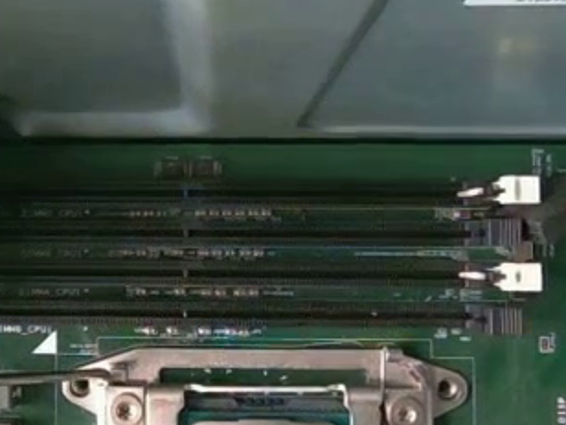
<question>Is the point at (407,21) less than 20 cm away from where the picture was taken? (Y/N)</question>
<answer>Y.</answer>
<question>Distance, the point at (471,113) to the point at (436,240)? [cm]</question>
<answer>I get 3.6 cm.</answer>
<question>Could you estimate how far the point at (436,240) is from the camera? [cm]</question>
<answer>It's 19.1 cm away.</answer>
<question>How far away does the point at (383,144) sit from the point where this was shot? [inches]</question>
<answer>Its depth is about 7.3 in.</answer>
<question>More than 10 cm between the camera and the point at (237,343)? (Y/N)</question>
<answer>Y.</answer>
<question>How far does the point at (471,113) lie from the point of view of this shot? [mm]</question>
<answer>169 mm.</answer>
